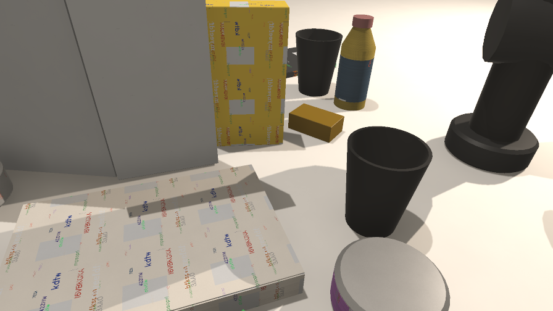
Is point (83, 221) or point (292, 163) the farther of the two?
point (292, 163)

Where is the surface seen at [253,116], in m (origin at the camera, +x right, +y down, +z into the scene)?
(-0.029, -0.050, 0.443)

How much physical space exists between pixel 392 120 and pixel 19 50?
1.571ft

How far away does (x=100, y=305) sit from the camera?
24.2cm

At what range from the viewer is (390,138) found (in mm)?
336

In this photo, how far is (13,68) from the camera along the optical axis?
332mm

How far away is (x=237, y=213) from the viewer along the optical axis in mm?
321

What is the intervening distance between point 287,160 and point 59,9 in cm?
28.2

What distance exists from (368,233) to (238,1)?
0.29 m

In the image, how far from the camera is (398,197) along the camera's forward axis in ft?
0.97

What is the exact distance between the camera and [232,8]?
36.6 centimetres

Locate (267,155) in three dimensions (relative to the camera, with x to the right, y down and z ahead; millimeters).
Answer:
(-12, 0, 449)

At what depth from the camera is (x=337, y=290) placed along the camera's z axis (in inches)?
9.97

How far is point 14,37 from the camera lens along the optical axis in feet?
1.03

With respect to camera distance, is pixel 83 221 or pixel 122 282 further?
pixel 83 221

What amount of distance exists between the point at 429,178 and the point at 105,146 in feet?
1.25

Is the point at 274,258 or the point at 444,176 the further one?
the point at 444,176

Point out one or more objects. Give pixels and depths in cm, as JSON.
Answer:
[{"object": "box", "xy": [248, 70], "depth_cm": 40.6}, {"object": "cup", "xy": [379, 185], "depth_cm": 28.9}, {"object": "bottle", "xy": [355, 65], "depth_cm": 52.0}, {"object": "block", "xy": [316, 122], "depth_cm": 47.5}]
